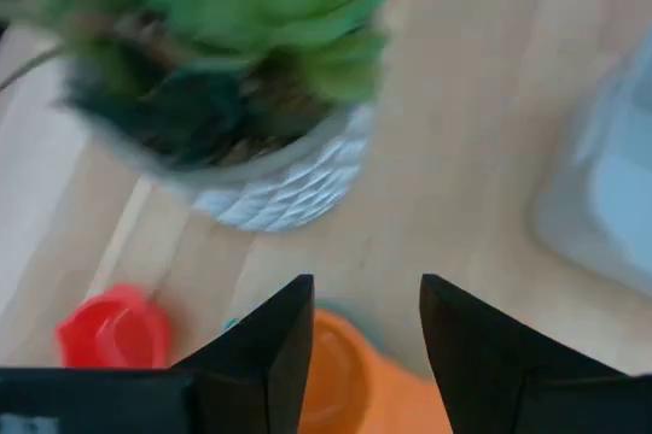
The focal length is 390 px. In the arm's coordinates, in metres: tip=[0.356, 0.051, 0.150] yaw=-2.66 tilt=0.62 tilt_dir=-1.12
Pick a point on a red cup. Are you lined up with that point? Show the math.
Red cup: at (116, 328)
Where the gripper would land if lowered straight down: (342, 312)
Error right in the picture ≈ -0.145 m
Error up in the picture ≈ -0.010 m
Picture right, in the arm's axes = (cos(yaw), sin(yaw)) = (cos(-2.66), sin(-2.66)) = (-0.886, -0.463)
Picture up, in the arm's axes = (-sin(yaw), cos(yaw)) = (0.463, -0.886)
Move = error right × picture right + error up × picture up = -0.145 × (-0.886, -0.463) + (-0.010) × (0.463, -0.886) = (0.124, 0.076) m
New position = tip + move = (0.356, 0.051) + (0.124, 0.076) = (0.480, 0.127) m
Distance to move = √(0.124² + 0.076²) = 0.145 m
Lined up (within 0.02 m)? 0.145 ≥ 0.02, so no
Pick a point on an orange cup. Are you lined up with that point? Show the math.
Orange cup: at (338, 374)
Where the gripper would land if lowered straight down: (342, 312)
Error right in the picture ≈ -0.005 m
Error up in the picture ≈ -0.033 m
Picture right, in the arm's axes = (cos(yaw), sin(yaw)) = (cos(-2.66), sin(-2.66)) = (-0.886, -0.463)
Picture up, in the arm's axes = (-sin(yaw), cos(yaw)) = (0.463, -0.886)
Move = error right × picture right + error up × picture up = -0.005 × (-0.886, -0.463) + (-0.033) × (0.463, -0.886) = (-0.011, 0.032) m
New position = tip + move = (0.356, 0.051) + (-0.011, 0.032) = (0.345, 0.083) m
Distance to move = √((-0.011)² + 0.032²) = 0.034 m
Lined up (within 0.02 m)? 0.034 ≥ 0.02, so no
